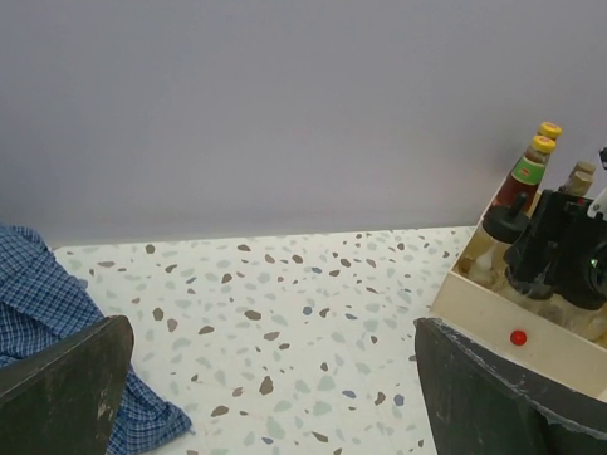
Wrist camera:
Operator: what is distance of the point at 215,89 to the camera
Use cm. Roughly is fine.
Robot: Roughly 59 cm from the viewpoint.
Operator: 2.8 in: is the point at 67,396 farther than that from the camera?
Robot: yes
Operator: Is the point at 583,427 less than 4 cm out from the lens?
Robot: no
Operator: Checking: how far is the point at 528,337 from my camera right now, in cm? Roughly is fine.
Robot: The point at 528,337 sits about 60 cm away.
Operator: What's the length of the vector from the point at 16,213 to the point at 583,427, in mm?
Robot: Roughly 664 mm.
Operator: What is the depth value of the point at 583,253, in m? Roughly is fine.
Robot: That's 0.50 m.
